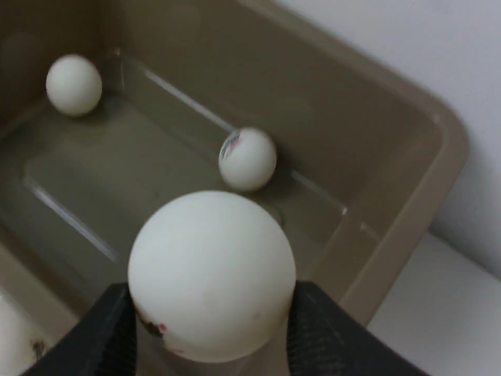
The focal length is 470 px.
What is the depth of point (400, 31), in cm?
26.9
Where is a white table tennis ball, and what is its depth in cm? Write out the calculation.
Location: (212, 265)
Opposite edges: (134, 302), (290, 250)
Apparent size = √((290 − 134)² + (302 − 250)²) = 164 px
True size ≈ 3.6 cm
Distance from the camera = focal length × true size ÷ apparent size = 470 × 3.6 ÷ 164 = 10.3 cm
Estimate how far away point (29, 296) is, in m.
0.20
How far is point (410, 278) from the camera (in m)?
0.32
